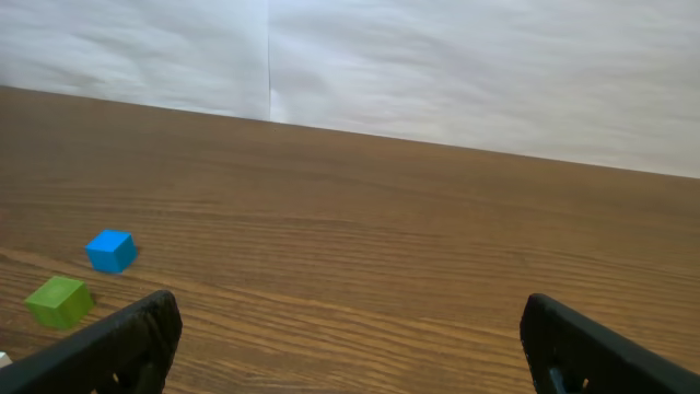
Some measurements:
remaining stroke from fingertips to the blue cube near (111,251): 17.6 centimeters
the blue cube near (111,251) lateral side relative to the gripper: left
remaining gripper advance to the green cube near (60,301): 11.5 centimeters
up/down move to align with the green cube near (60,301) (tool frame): down 11.3 centimeters
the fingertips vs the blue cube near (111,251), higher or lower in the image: lower
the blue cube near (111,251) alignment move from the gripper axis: left 21.1 centimeters and down 11.2 centimeters
